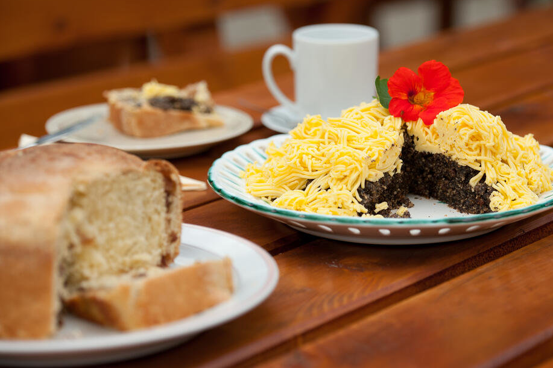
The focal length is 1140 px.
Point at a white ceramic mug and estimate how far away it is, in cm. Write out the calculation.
Pixel: (327, 67)
Edge pixels: (271, 91), (378, 48)
Apparent span = √((378 - 271)² + (91 - 48)²) = 115 px
True span ≈ 11.7 cm
Distance = focal length · true span / apparent span = 1140 · 11.7 / 115 = 116.0 cm
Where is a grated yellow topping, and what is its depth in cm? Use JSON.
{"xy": [376, 155], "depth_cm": 85.4}
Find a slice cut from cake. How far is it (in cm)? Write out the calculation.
Pixel: (161, 109)
Edge pixels: (109, 111), (213, 108)
Apparent span = √((213 - 109)² + (111 - 108)²) = 104 px
True span ≈ 10.2 cm
Distance = focal length · true span / apparent span = 1140 · 10.2 / 104 = 111.8 cm
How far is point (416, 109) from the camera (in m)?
0.892
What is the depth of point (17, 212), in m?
0.695
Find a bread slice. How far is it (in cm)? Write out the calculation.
Pixel: (155, 294)
Edge pixels: (69, 309), (231, 280)
Apparent span = √((231 - 69)² + (309 - 280)²) = 165 px
True span ≈ 10.2 cm
Distance = focal length · true span / apparent span = 1140 · 10.2 / 165 = 70.5 cm
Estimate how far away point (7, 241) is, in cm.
68.6
